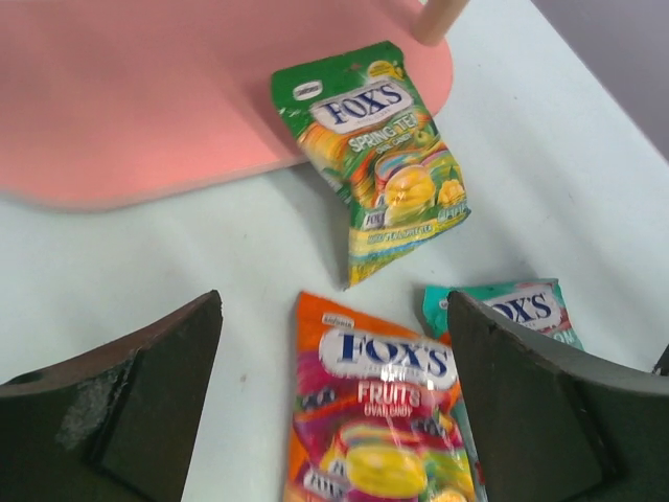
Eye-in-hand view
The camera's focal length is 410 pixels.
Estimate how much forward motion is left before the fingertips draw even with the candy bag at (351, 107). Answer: About 18.9 cm along the axis.
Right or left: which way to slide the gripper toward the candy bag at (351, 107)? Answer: Right, as far as I can tell.
